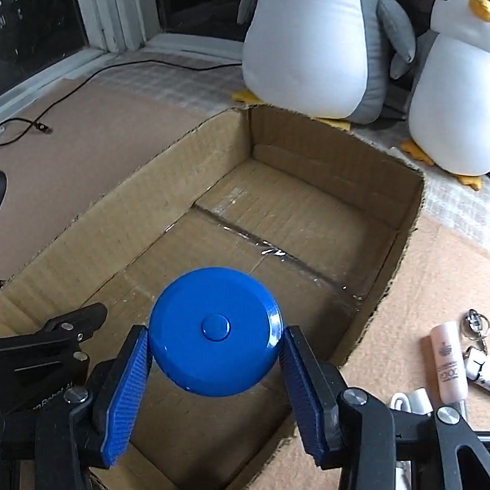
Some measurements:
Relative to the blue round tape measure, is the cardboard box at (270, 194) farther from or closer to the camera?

farther

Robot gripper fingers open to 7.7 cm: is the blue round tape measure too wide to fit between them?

no

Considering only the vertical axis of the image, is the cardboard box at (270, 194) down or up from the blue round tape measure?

up

